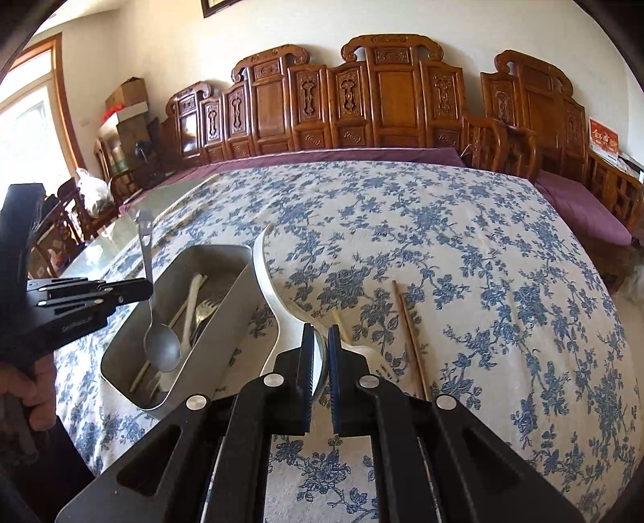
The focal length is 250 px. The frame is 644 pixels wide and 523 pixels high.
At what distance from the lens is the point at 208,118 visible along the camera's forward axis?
1.326 metres

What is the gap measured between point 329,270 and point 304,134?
117.0 cm

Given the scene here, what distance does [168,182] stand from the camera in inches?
53.32

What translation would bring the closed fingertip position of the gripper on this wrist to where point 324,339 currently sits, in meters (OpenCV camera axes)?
(0.001, 0.007, 0.025)

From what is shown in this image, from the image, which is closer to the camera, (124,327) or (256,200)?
(124,327)

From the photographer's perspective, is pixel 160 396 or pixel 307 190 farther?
pixel 307 190

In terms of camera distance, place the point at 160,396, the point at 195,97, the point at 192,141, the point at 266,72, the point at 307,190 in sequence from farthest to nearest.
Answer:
the point at 192,141
the point at 195,97
the point at 266,72
the point at 307,190
the point at 160,396

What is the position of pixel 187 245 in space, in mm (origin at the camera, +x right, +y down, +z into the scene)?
(-251, -50, 418)

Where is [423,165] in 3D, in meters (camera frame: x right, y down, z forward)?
(0.260, -0.269, 0.549)

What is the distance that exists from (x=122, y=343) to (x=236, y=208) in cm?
36.7

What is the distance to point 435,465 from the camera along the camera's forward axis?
0.050 m

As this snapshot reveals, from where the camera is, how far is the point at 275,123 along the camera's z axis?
1218mm

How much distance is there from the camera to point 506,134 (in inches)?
18.44

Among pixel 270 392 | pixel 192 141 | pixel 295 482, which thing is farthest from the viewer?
pixel 192 141

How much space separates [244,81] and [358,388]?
1.659m

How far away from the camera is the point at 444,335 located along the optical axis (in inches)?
8.29

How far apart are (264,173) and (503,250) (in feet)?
2.013

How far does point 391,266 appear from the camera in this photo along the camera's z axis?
0.295 m

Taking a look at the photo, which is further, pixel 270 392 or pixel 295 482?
pixel 295 482

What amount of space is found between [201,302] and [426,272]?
0.283 metres

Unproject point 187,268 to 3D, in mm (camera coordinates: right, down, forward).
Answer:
(-180, -4, 302)

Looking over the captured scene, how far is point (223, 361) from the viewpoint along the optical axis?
0.702 ft

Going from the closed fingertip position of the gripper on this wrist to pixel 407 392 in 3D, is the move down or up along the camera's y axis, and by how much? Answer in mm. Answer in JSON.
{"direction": "down", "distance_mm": 62}

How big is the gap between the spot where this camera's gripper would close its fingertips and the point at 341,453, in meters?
0.103

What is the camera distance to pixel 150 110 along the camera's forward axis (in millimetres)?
1409

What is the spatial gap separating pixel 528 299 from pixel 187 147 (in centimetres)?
201.6

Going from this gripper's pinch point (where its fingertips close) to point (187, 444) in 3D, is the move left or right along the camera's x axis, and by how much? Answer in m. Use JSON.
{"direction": "left", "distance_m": 0.036}
